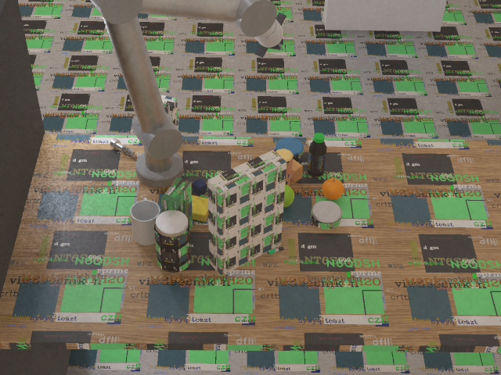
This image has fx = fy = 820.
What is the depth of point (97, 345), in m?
1.979
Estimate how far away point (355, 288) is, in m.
2.106
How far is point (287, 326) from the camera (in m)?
2.016
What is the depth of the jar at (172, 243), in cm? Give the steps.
True span ≈ 16.6 cm
Opposite edges: (171, 210), (174, 272)
Span in pixels = sqrt((174 - 171)^2 + (272 - 210)^2) = 62 px
Depth = focal length * true span / span in pixels = 820 * 16.6 / 62 = 219.5 cm
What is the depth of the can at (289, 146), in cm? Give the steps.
True span ≈ 8.5 cm
Opposite edges: (278, 141), (303, 153)
Span in pixels = sqrt((303 - 278)^2 + (153 - 141)^2) = 28 px
Depth = focal length * true span / span in pixels = 820 * 8.5 / 28 = 248.9 cm
